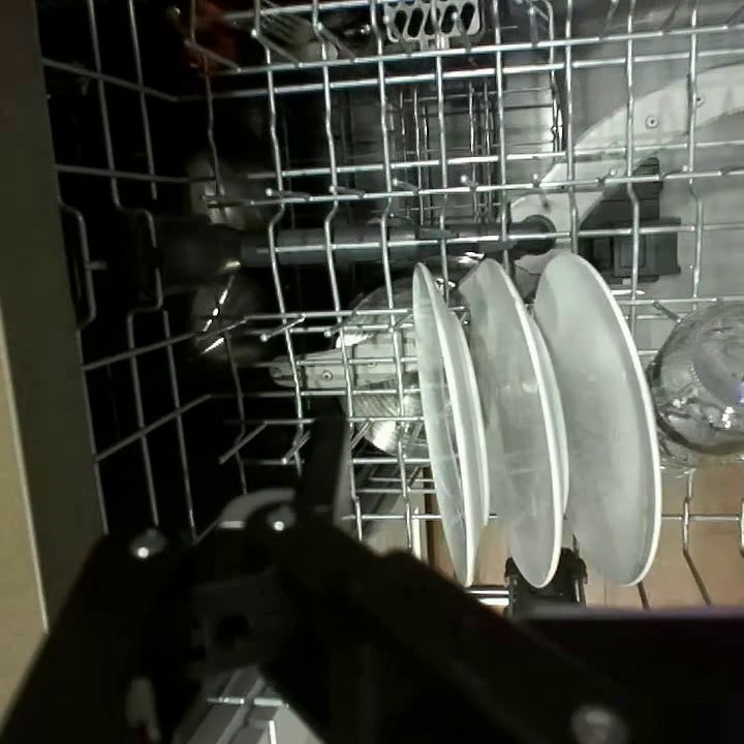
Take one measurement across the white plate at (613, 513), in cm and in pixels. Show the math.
Physical span ≈ 17.2 cm
Edges: (577, 255), (628, 582)
Span in the image = √((628 - 577)² + (582 - 255)²) = 331 px
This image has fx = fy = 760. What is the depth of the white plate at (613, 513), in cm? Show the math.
Distance from the camera = focal length · physical span / span in the image = 760 · 17.2 / 331 = 39.5 cm
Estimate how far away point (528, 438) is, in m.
0.403
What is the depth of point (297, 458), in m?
0.581
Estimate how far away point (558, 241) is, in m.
0.537
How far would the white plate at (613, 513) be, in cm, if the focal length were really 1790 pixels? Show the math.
Distance from the camera = focal length · physical span / span in the image = 1790 · 17.2 / 331 = 93.0 cm
